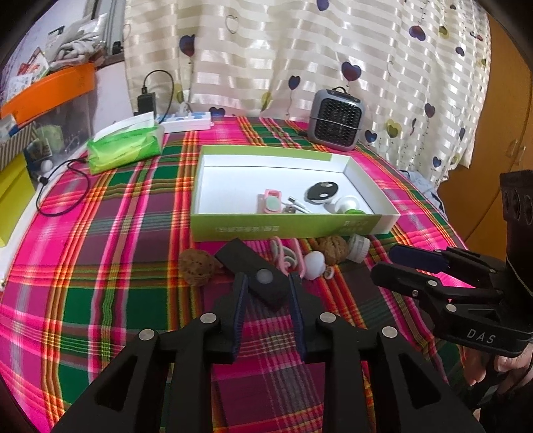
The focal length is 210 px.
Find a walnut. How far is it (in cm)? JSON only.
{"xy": [198, 266], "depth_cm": 14.4}
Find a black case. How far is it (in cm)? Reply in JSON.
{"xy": [256, 273], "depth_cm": 15.1}
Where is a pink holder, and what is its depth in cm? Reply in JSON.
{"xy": [289, 260], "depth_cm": 17.6}
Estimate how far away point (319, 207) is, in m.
0.26
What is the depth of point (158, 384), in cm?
4.9
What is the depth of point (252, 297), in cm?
15.9
